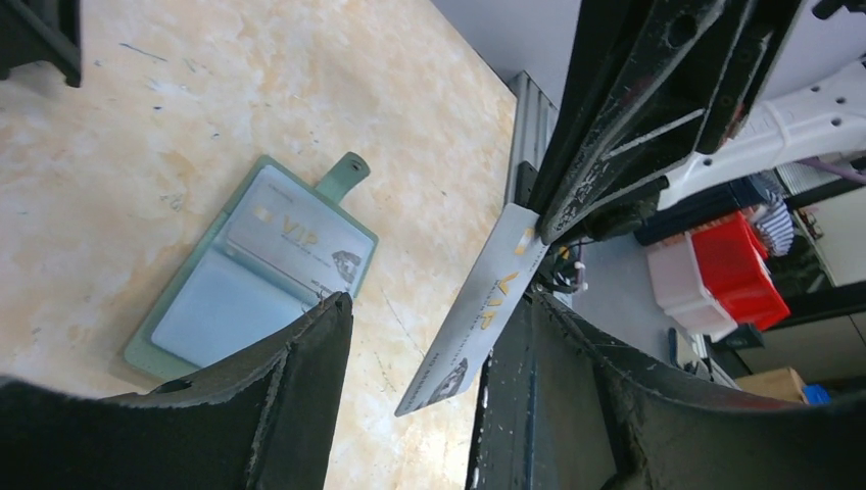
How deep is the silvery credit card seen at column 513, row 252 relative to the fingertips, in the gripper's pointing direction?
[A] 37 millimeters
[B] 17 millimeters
[B] 17 millimeters
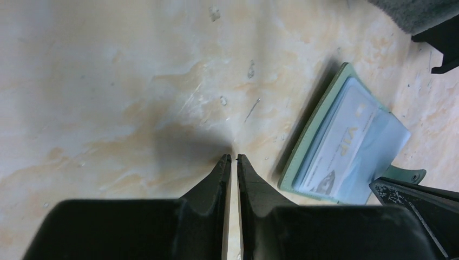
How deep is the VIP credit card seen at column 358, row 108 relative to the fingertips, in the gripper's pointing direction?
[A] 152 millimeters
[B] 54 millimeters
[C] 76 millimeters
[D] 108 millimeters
[B] 54 millimeters
